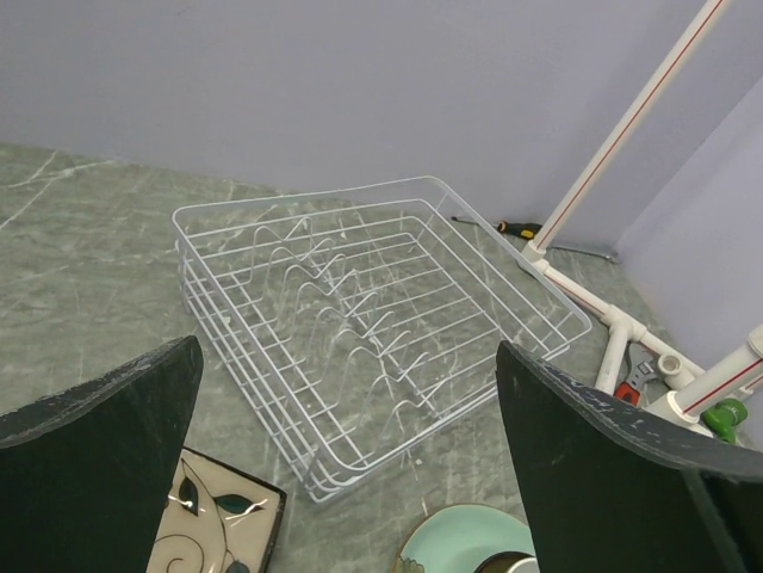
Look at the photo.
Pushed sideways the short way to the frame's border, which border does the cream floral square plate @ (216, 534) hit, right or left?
left

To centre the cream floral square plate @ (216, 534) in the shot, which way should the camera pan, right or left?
left

